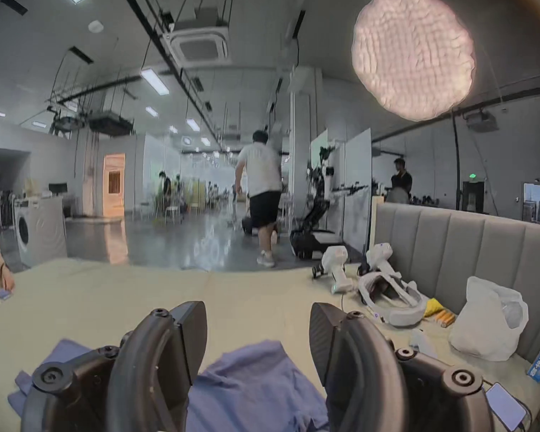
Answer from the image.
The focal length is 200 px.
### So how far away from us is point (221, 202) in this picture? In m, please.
roughly 6.609 metres

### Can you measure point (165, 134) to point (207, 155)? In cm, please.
roughly 190.6 centimetres

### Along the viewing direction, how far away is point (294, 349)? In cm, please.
roughly 44.6 centimetres

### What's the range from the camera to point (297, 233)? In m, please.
roughly 2.742 metres

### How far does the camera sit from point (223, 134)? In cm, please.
roughly 722.5 centimetres

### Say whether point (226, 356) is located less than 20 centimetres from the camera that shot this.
no

